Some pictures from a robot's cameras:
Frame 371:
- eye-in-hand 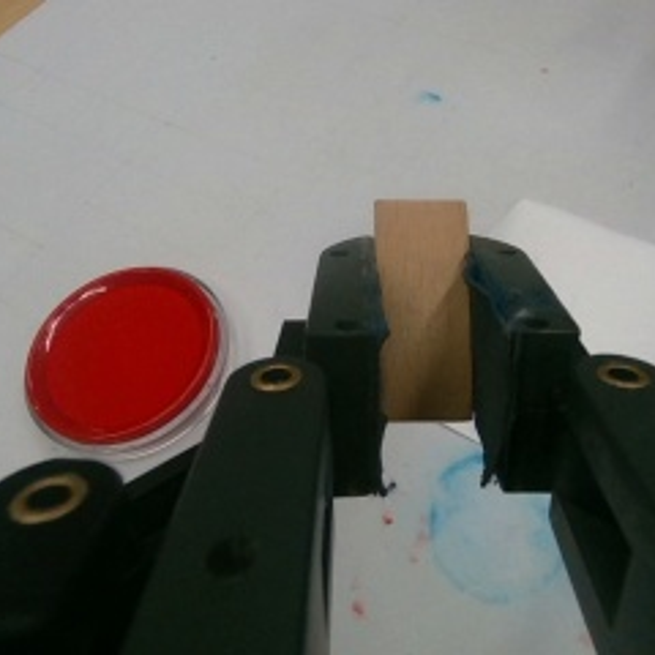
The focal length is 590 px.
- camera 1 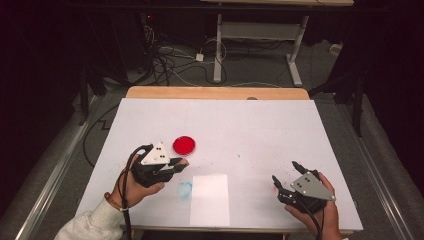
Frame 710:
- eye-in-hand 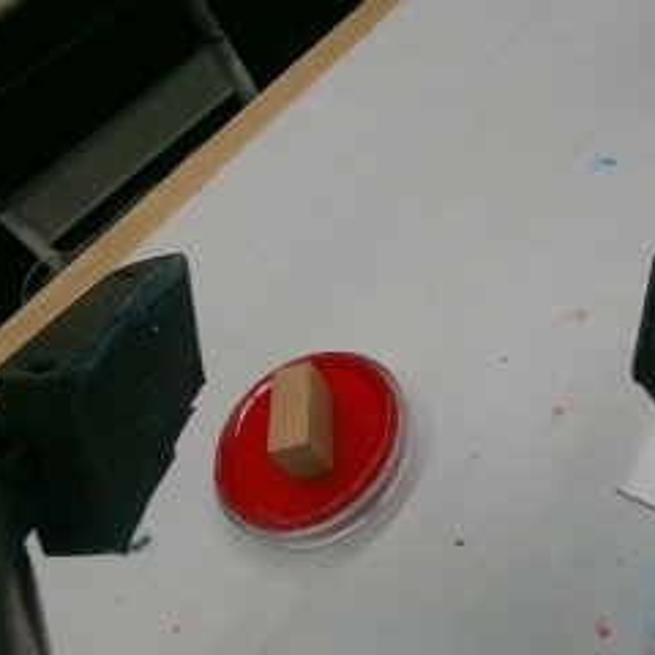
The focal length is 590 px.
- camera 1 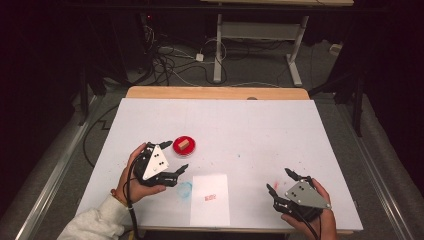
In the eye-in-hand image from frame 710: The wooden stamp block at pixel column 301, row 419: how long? 4.0 centimeters
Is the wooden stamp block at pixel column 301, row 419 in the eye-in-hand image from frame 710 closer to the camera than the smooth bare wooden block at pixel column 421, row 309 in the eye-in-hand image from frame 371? no
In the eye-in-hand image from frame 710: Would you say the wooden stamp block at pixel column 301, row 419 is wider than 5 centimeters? no
